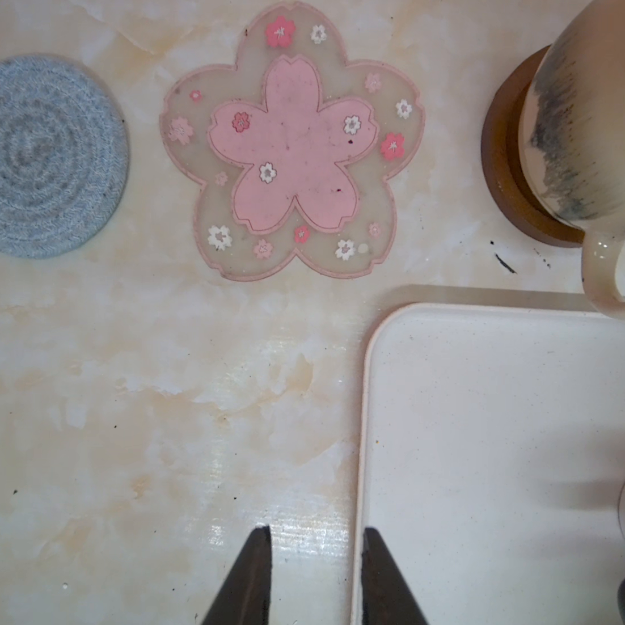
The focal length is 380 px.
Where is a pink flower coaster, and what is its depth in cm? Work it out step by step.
Position in the image: (295, 130)
Opposite edges: (196, 181), (422, 107)
Size in the image = √((422 - 196)² + (181 - 107)²) = 238 px
True size ≈ 14.0 cm
Depth = focal length × true size / size in the image = 380 × 14.0 / 238 = 22.4 cm
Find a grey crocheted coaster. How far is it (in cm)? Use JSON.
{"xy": [34, 161], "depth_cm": 22.0}
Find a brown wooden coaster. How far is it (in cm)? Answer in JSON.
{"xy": [502, 170], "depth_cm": 21.8}
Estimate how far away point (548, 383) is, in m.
0.227
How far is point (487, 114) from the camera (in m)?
0.228
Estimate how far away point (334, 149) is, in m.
0.226
